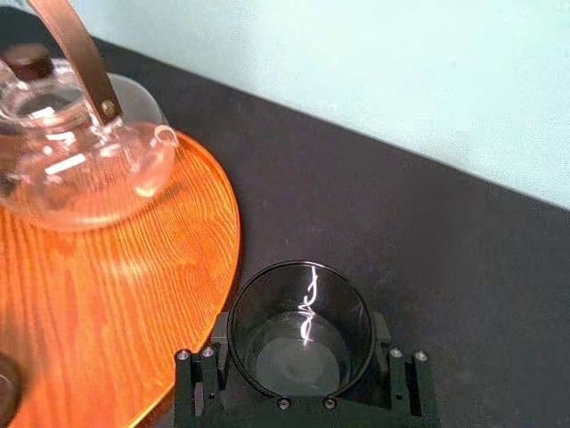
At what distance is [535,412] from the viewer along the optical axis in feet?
0.648

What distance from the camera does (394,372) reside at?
5.78 inches

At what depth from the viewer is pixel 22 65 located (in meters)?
0.227

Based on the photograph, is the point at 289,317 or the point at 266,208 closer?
the point at 289,317

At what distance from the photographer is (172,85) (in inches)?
17.41

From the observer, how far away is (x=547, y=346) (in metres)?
0.221

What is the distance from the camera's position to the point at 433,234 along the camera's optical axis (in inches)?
11.03

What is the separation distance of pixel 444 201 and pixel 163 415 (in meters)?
0.265

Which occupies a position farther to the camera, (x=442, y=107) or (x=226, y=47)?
(x=226, y=47)

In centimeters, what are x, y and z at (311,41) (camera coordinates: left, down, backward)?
(-2.3, -17.1, -33.5)

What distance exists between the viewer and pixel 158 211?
298mm

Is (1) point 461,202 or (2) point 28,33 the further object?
(2) point 28,33

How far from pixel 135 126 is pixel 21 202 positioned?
0.326 ft

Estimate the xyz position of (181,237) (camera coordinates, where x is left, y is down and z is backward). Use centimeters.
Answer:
(8.4, 1.4, -27.9)

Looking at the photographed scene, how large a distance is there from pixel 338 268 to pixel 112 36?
0.501m

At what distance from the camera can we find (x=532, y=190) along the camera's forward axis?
0.308 metres

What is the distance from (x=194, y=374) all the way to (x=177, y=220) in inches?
6.45
